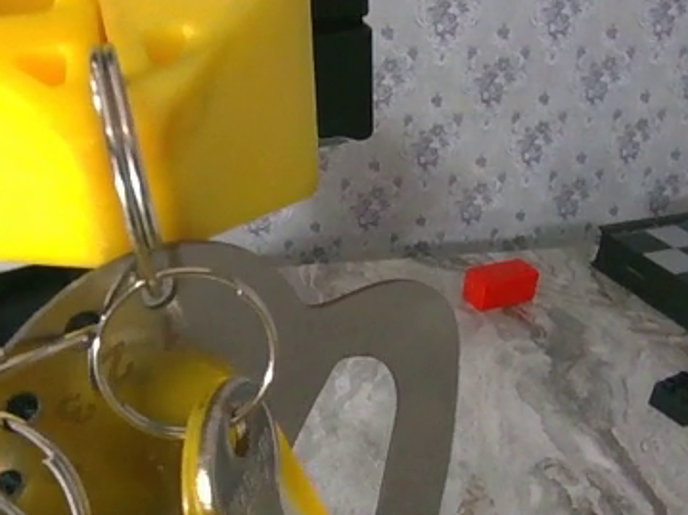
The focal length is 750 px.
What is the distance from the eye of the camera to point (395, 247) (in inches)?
32.37

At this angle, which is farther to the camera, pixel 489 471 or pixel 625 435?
pixel 625 435

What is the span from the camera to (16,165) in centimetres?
7.7

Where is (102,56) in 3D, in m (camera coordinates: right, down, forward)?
(-0.023, -0.019, 0.070)

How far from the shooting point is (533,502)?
470 mm

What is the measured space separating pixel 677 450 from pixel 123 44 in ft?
1.762

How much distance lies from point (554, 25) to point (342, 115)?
657mm

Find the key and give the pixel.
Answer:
(250, 504)

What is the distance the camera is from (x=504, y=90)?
771 mm

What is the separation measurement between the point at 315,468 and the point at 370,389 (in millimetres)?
97

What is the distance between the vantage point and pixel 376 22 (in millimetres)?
704

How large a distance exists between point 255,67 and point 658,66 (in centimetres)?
81.2

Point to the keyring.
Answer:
[121, 157]

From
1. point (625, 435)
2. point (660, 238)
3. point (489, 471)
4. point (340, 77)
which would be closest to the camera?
point (340, 77)

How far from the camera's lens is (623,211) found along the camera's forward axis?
881 mm

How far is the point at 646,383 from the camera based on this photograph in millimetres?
595

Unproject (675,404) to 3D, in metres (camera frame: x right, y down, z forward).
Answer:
(0.239, 0.108, 0.552)

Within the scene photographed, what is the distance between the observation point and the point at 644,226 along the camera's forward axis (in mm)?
765

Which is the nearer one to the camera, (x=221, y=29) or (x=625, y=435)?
(x=221, y=29)
